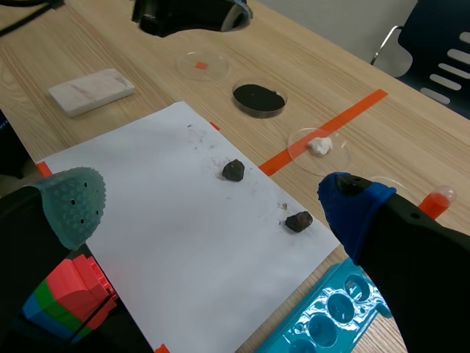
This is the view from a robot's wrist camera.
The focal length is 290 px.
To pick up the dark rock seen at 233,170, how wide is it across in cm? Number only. 2.6
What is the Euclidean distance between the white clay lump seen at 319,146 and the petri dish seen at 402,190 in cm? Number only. 12.6
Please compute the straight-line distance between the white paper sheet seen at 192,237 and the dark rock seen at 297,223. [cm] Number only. 11.5
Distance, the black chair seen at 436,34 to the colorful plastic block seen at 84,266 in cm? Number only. 122.9
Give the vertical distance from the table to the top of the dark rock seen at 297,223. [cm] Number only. 2.2
